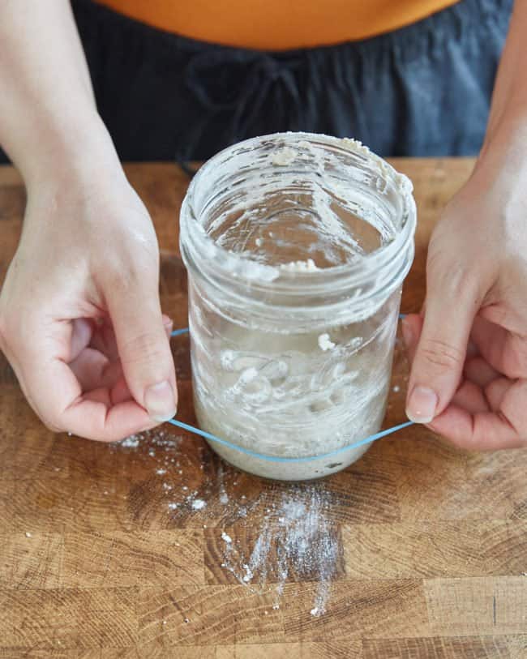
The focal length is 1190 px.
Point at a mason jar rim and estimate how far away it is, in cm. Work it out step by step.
Position in the image: (302, 280)
Endpoints: (180, 241), (413, 229)
Apparent size = sqrt((413 - 180)^2 + (241 - 229)^2) = 233 px
True size: about 8.7 cm
Distance = focal length * true size / apparent size = 1190 * 8.7 / 233 = 44.4 cm
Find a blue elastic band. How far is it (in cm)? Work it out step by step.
Position in the image: (275, 457)
Endpoints: (170, 421), (409, 425)
Apparent size = sqrt((409 - 170)^2 + (425 - 421)^2) = 239 px
True size: about 9.9 cm
Distance = focal length * true size / apparent size = 1190 * 9.9 / 239 = 49.3 cm
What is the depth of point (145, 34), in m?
0.624
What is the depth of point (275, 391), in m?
0.476
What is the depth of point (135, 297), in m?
0.470
